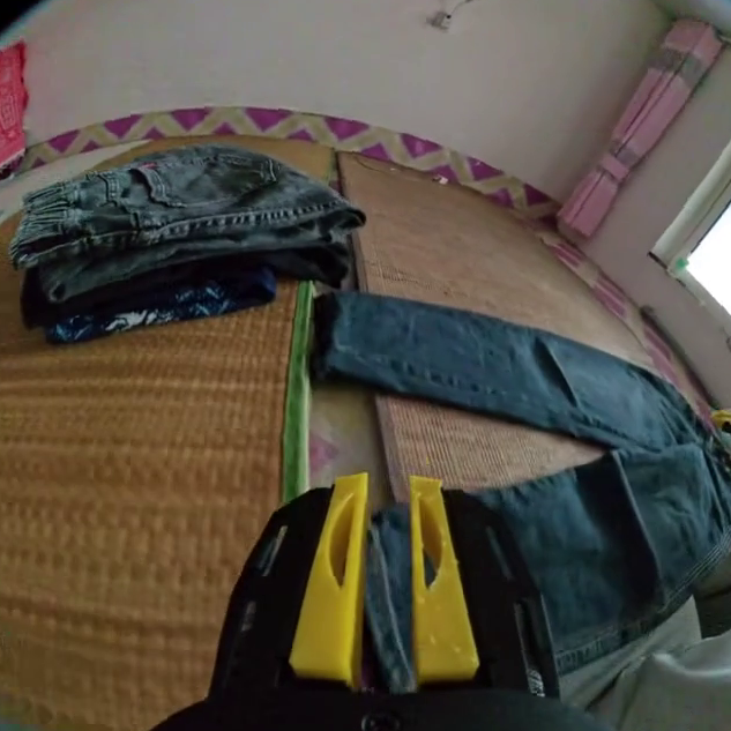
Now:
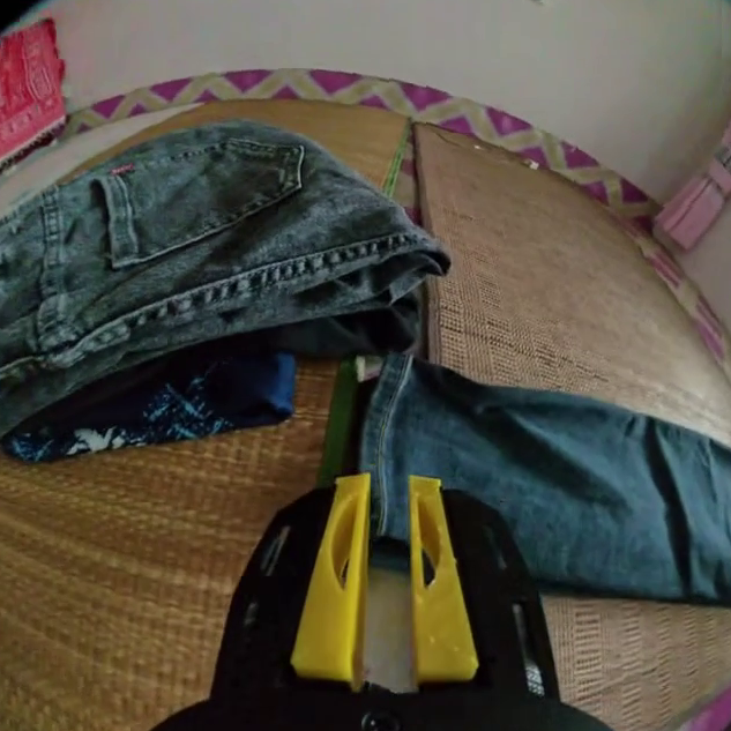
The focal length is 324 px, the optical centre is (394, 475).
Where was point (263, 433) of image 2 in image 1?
[255, 309]
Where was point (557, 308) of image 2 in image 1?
[455, 269]
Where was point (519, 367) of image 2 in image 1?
[423, 293]
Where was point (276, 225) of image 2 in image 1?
[266, 194]
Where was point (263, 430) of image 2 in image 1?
[255, 307]
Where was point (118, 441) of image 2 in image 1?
[151, 317]
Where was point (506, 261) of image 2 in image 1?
[414, 242]
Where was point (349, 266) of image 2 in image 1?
[307, 216]
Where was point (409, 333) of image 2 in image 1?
[343, 266]
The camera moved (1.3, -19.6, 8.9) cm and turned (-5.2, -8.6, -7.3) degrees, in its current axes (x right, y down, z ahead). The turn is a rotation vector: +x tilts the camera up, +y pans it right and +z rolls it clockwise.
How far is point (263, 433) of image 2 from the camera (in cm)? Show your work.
Match in image 1: (255, 309)
Lens distortion: too large to triangulate
Estimated depth: about 23.2 cm
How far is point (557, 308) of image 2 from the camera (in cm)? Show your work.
Match in image 1: (455, 269)
Lens distortion: too large to triangulate
Estimated depth: about 43.5 cm
